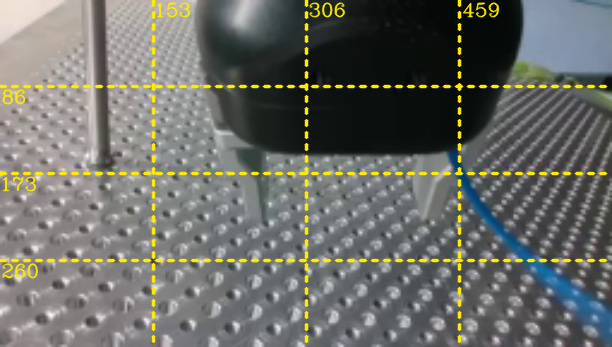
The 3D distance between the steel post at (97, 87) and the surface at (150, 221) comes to 3 inches.
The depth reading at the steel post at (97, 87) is 10 inches.
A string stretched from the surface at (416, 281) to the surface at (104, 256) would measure 7 inches.
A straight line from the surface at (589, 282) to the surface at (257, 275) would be 9 inches long.
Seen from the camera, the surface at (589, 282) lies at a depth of 12 inches.
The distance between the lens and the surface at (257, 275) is 9 inches.
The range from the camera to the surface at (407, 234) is 12 inches.
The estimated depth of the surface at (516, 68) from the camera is 31 inches.
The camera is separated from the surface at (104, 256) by 9 inches.
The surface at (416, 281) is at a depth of 10 inches.
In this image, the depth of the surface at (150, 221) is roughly 10 inches.
